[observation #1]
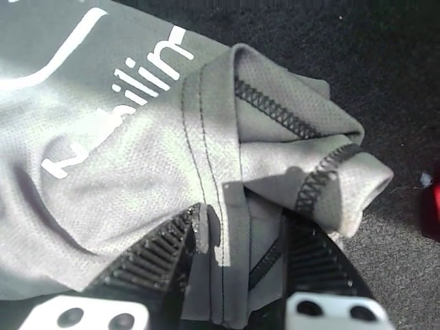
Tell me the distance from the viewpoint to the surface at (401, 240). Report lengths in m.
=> 0.181 meters.
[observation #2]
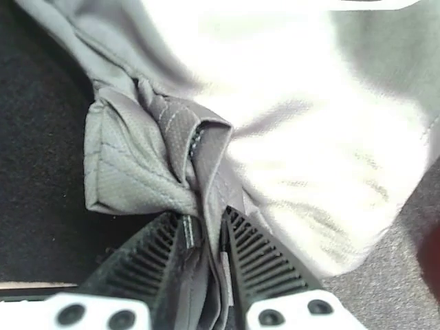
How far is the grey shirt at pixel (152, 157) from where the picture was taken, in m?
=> 0.123 meters.
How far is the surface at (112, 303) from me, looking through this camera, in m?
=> 0.074 meters.
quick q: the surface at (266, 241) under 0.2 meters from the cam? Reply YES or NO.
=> YES.
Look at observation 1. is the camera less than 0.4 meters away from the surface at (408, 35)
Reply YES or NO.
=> YES.
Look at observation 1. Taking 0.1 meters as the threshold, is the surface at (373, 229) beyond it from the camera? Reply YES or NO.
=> YES.
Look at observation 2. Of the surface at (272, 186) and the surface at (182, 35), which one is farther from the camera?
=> The surface at (272, 186).
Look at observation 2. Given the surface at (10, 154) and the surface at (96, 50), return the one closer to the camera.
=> The surface at (96, 50).
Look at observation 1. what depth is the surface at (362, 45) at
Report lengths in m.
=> 0.144 meters.
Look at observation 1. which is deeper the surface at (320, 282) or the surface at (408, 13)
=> The surface at (408, 13).
